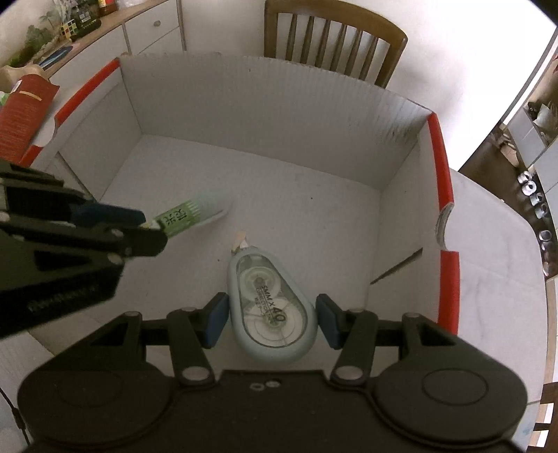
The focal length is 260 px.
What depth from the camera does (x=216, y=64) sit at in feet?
0.555

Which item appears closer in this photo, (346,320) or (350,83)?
(346,320)

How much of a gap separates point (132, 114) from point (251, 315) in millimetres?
239

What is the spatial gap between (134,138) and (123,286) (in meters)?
0.164

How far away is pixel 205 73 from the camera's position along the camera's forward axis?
0.178 metres

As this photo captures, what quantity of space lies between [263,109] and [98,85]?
0.499ft

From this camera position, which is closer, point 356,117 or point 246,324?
point 246,324

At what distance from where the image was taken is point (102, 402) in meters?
0.039

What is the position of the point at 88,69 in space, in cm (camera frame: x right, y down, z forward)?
(-46.9, -42.7, 42.6)

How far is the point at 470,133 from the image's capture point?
0.773 meters

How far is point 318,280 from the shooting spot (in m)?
0.202

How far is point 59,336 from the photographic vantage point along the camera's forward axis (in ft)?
0.533

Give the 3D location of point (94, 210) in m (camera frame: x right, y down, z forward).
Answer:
(-0.082, -0.012, 0.098)

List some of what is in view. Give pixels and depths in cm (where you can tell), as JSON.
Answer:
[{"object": "red carton", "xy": [24, 105]}, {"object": "pale blue correction tape dispenser", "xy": [270, 303], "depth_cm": 13.8}]

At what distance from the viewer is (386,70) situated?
0.628 metres

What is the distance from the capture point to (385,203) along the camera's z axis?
8.68 inches

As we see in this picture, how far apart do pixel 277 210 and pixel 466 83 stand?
93.5 cm

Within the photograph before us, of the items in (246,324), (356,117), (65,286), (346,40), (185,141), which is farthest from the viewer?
(346,40)
